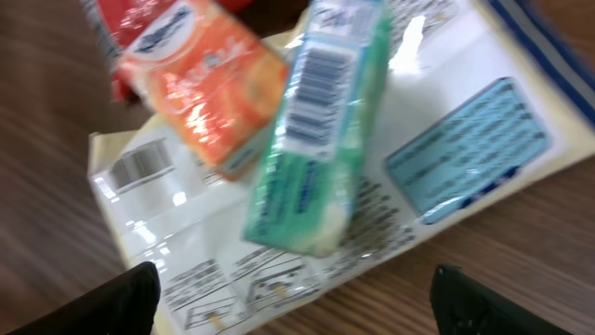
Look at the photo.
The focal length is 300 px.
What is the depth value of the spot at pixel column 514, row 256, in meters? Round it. 0.13
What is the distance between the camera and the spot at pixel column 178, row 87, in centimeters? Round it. 12
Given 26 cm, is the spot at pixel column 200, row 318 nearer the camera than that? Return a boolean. True
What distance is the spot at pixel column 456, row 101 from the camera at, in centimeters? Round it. 12
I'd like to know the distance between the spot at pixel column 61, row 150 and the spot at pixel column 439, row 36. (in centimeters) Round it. 24
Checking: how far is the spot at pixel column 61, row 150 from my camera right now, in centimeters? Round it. 21
